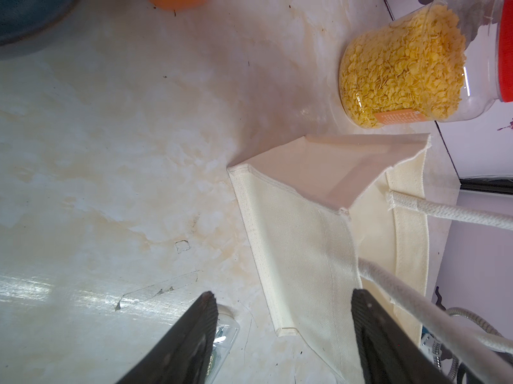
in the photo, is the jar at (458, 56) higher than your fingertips yes
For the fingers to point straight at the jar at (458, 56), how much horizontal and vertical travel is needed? 18.7 centimetres right, 9.9 centimetres up
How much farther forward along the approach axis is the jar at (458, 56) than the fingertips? about 19.7 centimetres
